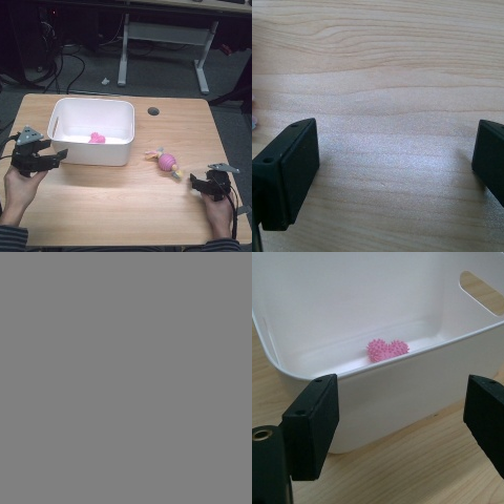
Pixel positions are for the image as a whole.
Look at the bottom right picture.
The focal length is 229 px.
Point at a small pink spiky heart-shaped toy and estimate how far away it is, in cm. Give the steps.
Location: (386, 350)
Edges: (368, 353), (404, 342)
Apparent span = √((404 - 368)² + (353 - 342)²) = 38 px
Physical span ≈ 5.2 cm
Distance from the camera = focal length · physical span / apparent span = 229 · 5.2 / 38 = 31.3 cm
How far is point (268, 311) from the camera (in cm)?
24.6
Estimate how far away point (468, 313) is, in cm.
31.3
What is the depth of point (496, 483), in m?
0.245
